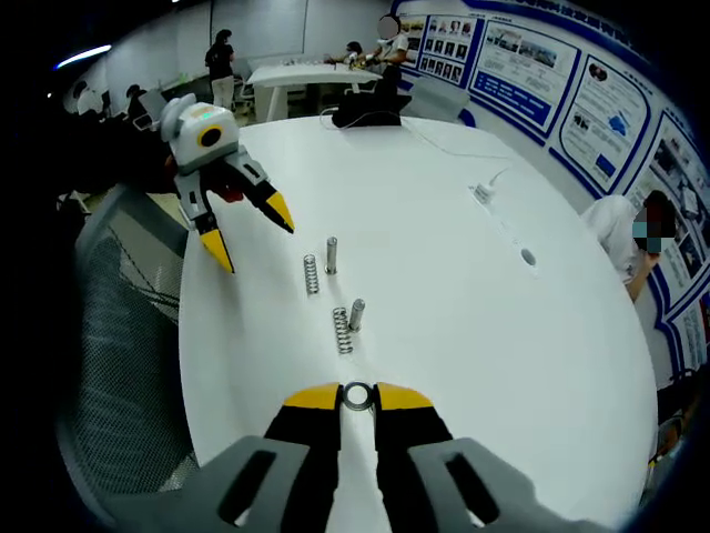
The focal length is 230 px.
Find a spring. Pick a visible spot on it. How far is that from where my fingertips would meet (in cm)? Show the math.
Where the fingertips would meet: at (365, 381), depth ≈ 12.5 cm
Spring: at (338, 313), depth ≈ 26.7 cm
Ahead = object depth − fingertip depth = 26.7 − 12.5 = 14.2 cm
Right of the fingertips ≈ -2.7 cm
Down from the fingertips ≈ -1.6 cm
Total distance = √(ahead² + right² + down²) = √(14.2² + (-2.7)² + (-1.6)²) = 14.5 cm
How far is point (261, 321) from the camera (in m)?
0.253
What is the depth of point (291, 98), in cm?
278.0
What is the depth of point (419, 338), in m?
0.265
